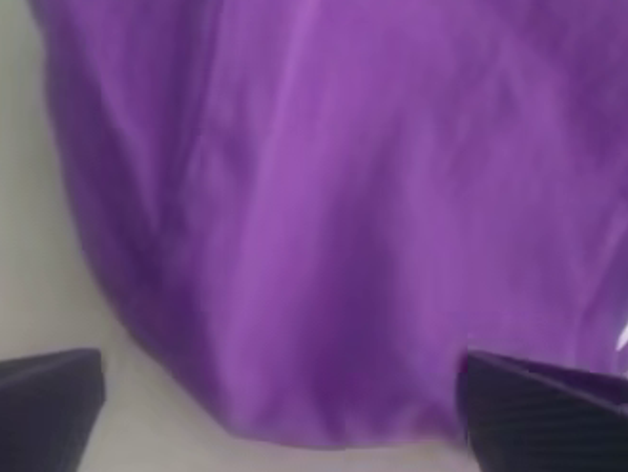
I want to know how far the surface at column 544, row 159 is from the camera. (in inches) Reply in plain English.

The depth is 6.3 inches.

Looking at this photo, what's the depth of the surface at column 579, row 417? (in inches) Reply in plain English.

Around 3.0 inches.

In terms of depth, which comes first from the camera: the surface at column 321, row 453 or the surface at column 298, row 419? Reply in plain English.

The surface at column 298, row 419, I think.

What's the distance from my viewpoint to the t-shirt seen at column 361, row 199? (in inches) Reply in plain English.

I'd say 6.0 inches.

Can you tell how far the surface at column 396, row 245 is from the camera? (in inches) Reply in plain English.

I'd say 6.0 inches.

